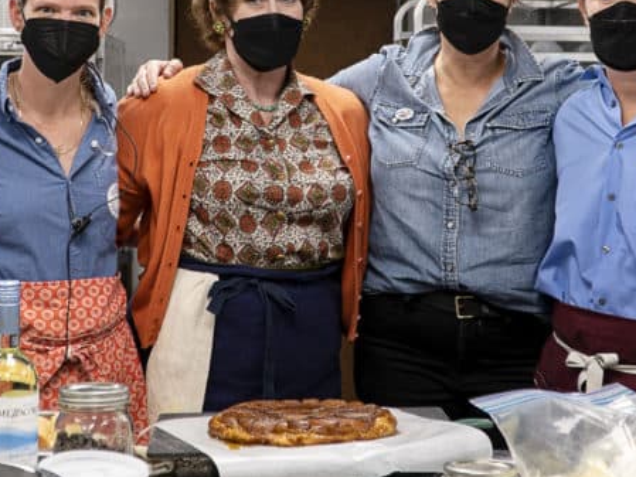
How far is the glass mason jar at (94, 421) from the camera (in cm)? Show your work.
Opposite edges: (54, 422), (132, 422)
Physical size ~ 9.6 cm
Size in pixels = 132 - 54 = 78 px
Focal length ~ 1270 px
Distance from the camera = focal length * physical size / size in pixels = 1270 * 9.6 / 78 = 156.3 cm
